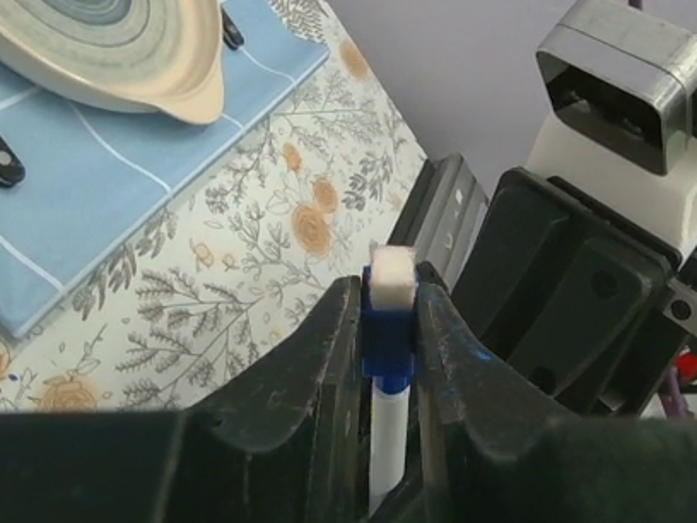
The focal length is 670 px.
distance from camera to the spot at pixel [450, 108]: 27.1 inches
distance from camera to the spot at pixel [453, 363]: 3.7 inches
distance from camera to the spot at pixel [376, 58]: 26.6 inches
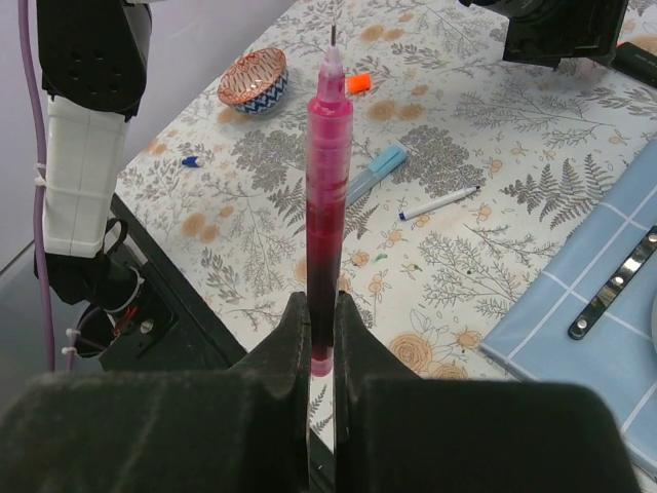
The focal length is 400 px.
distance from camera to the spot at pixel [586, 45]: 13.9 inches
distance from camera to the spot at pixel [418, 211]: 16.9 inches
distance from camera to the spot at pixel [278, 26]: 29.8 inches
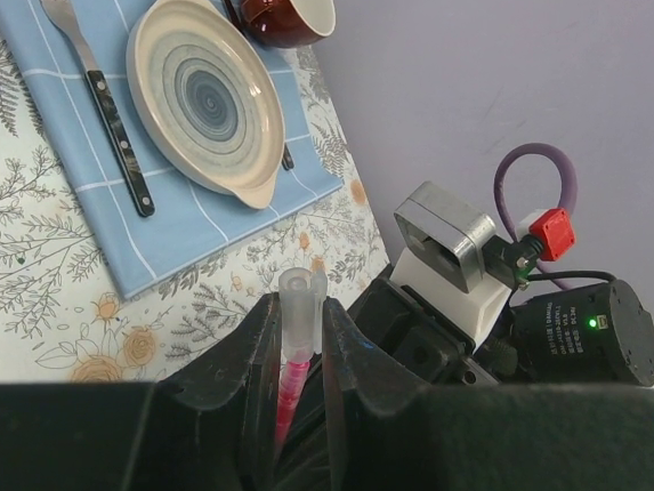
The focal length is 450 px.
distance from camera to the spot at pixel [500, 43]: 23.1 inches
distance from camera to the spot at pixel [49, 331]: 10.9 inches
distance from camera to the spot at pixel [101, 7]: 14.0 inches
